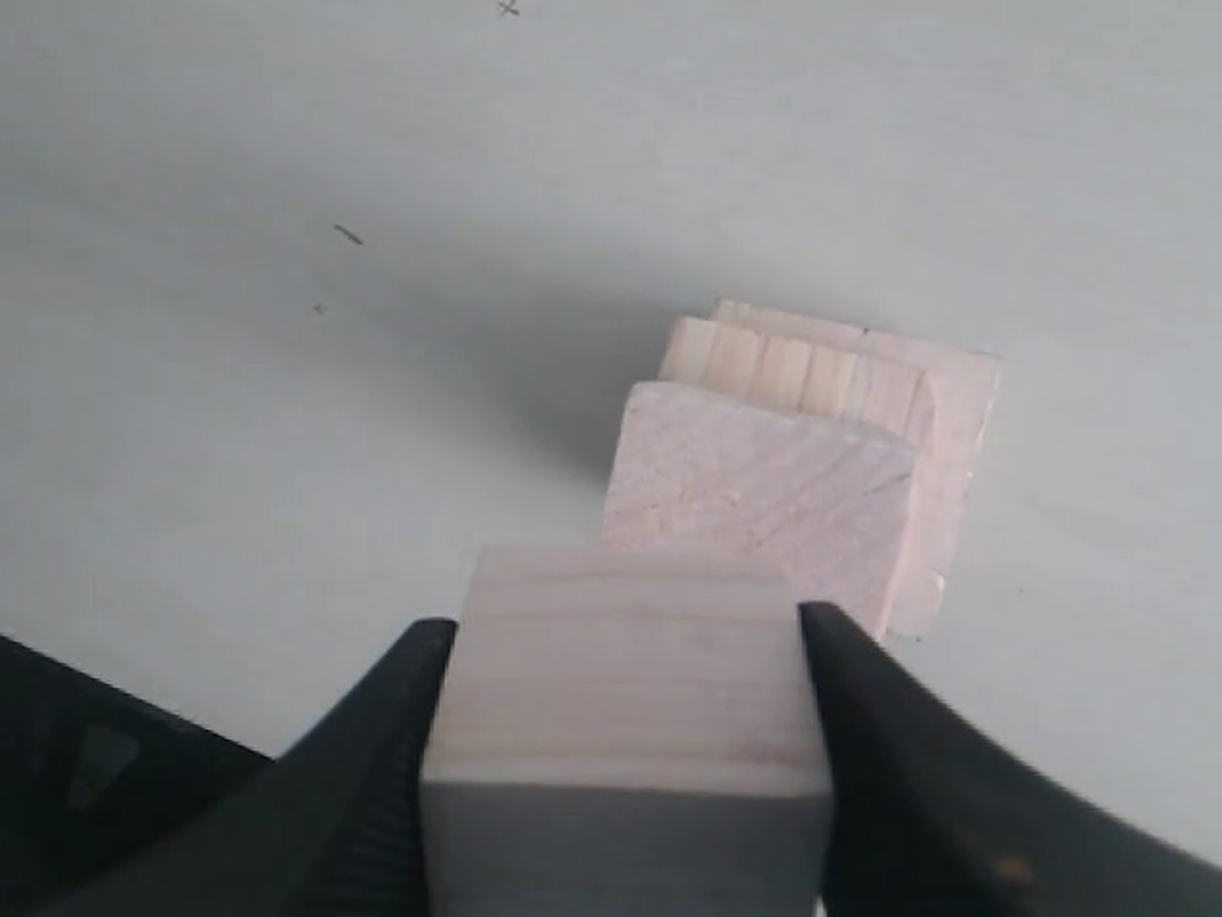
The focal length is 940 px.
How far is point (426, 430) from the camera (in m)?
0.378
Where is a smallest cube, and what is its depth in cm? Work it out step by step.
Pixel: (625, 763)
Edges: (432, 732), (820, 732)
Apparent size = 820 - 432 = 388 px
Physical size ~ 4.1 cm
Depth = focal length * physical size / apparent size = 940 * 4.1 / 388 = 9.9 cm
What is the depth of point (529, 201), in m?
0.364
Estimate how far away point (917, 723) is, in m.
0.087
